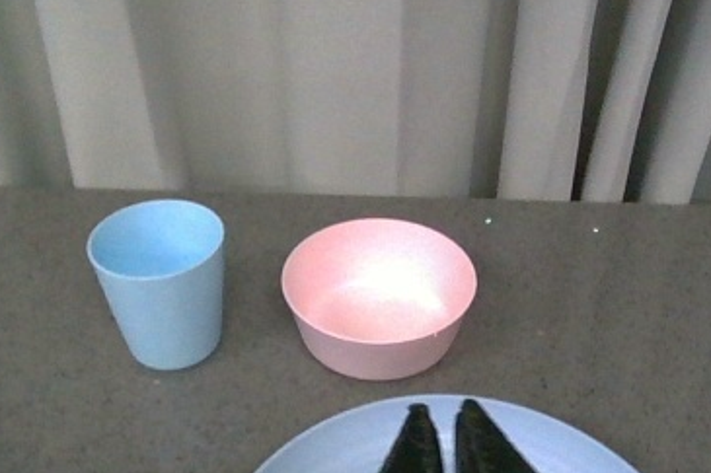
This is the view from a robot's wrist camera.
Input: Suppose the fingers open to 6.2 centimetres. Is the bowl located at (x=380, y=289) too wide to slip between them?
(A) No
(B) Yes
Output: B
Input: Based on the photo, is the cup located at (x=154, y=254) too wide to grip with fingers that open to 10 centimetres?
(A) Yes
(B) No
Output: B
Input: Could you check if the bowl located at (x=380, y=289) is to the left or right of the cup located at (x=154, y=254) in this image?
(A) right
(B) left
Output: A
